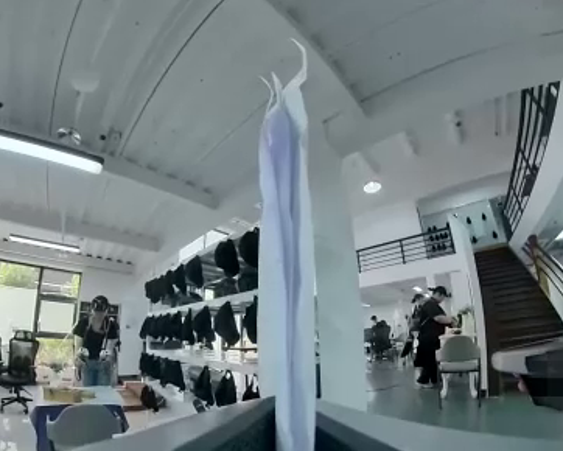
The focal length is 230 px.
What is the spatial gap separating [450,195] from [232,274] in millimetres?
7199

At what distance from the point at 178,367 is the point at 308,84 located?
2.350 m

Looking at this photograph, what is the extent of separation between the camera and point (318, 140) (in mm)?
1954

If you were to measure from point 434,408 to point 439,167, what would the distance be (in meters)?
5.773

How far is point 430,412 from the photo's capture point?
1.716m

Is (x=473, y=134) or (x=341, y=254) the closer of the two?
(x=341, y=254)

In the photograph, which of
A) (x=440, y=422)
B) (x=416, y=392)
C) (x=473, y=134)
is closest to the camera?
(x=440, y=422)

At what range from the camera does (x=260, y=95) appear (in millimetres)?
1742

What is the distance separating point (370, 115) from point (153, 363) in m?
2.839

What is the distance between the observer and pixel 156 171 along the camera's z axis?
2366 millimetres

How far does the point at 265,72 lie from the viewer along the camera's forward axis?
1573 mm

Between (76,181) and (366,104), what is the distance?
3.038 m

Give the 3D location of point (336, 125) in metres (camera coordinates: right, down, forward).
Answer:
(0.439, -0.821, 1.895)

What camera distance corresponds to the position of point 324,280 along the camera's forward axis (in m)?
1.490

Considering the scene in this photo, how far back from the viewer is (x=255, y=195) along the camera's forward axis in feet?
7.833

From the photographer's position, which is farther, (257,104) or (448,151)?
(448,151)

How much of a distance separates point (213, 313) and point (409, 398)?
2676 mm

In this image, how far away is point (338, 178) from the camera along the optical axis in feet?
5.797

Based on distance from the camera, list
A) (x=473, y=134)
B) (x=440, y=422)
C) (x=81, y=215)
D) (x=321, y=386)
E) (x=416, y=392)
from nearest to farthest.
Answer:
(x=321, y=386)
(x=440, y=422)
(x=416, y=392)
(x=81, y=215)
(x=473, y=134)

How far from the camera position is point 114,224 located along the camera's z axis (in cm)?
327.3

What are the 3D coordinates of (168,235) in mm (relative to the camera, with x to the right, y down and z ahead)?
(-1815, 109, 3601)

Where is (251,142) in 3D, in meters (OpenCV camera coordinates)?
(-0.270, -0.768, 2.174)
